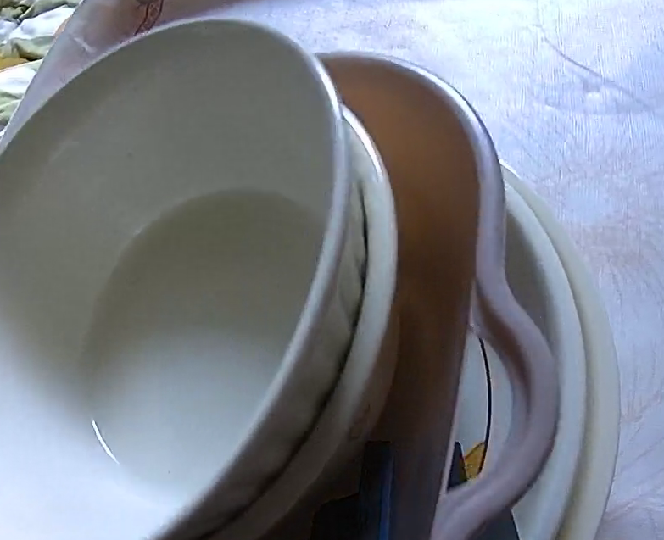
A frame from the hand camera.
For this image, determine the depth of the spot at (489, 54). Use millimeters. 207 millimeters.
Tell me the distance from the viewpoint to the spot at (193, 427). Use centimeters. 11.3 centimeters.
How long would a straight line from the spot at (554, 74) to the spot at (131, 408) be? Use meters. 0.195 meters.
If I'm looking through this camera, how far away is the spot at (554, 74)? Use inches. 7.5 inches.
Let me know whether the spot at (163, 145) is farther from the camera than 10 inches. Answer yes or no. No.
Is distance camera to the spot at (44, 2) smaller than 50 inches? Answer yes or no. Yes.
